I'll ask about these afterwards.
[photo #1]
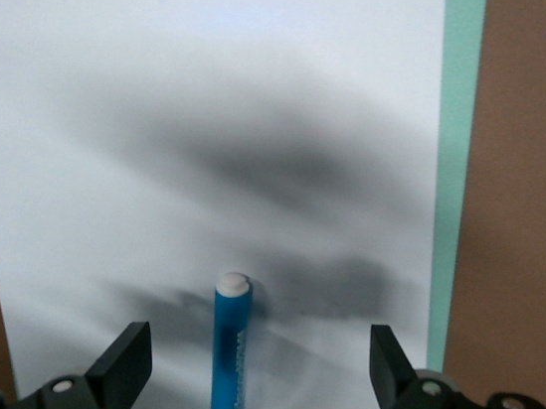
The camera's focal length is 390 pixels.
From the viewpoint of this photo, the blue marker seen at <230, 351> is 18.3 cm away.
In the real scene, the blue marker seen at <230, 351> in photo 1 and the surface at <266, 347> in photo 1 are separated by 2.0 cm, point to point.
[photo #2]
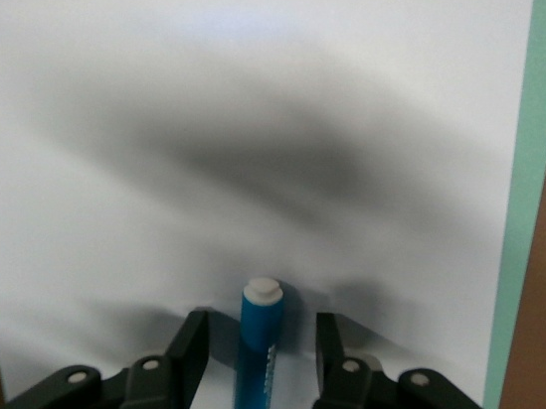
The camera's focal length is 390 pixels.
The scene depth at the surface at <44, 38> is 13.5 cm.
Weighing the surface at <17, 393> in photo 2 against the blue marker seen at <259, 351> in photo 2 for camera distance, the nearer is the blue marker seen at <259, 351> in photo 2.
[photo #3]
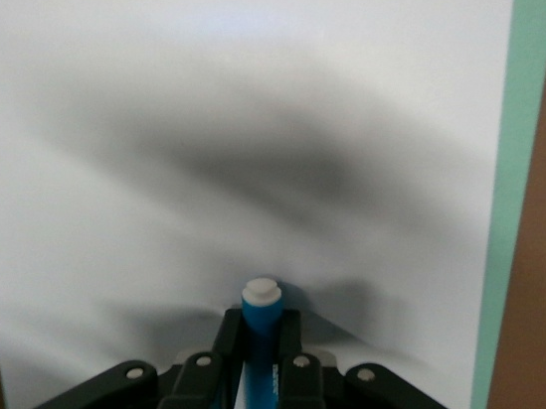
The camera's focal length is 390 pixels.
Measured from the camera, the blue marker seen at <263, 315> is 14.8 cm away.
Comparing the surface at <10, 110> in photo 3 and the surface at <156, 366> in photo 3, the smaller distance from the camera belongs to the surface at <10, 110> in photo 3.
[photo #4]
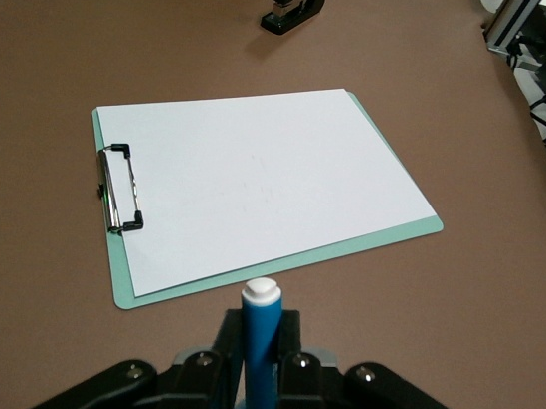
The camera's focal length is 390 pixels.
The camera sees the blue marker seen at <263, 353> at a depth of 15.1 cm.
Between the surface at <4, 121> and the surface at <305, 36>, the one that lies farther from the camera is the surface at <305, 36>.
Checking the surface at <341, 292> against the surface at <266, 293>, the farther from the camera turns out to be the surface at <341, 292>.
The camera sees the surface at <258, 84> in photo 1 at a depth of 16.1 cm.
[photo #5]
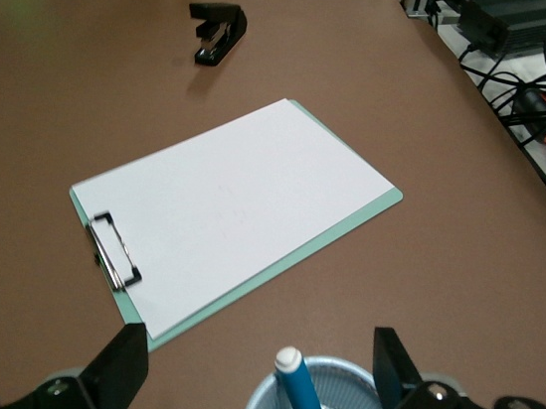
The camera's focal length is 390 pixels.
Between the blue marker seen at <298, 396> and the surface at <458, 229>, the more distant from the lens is the surface at <458, 229>.
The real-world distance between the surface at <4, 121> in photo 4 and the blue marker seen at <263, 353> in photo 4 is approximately 35.3 cm.
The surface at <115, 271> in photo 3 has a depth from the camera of 16.3 cm.
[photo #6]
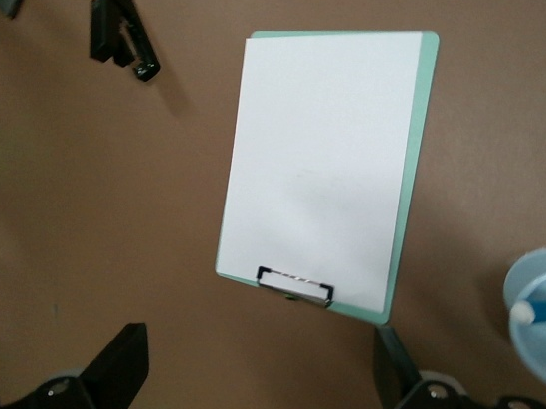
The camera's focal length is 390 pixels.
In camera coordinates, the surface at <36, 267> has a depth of 66.6 cm.
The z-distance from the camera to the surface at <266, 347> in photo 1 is 19.3 cm.
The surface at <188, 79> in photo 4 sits 45.2 cm from the camera.
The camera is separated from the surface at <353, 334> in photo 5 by 32.8 cm.
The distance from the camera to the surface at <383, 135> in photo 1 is 16.3 cm.
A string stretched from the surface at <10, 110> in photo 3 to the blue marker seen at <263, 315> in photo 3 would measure 12.4 cm.
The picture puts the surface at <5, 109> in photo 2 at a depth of 14.3 cm.
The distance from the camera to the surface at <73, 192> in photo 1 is 17.8 cm.
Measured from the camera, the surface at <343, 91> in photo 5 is 55.5 cm away.
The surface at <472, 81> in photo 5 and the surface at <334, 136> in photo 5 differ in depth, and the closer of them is the surface at <334, 136> in photo 5.
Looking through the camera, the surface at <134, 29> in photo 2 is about 13.2 cm away.
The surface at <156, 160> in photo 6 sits 54.3 cm from the camera.
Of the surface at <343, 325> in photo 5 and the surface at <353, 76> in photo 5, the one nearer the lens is the surface at <343, 325> in photo 5.
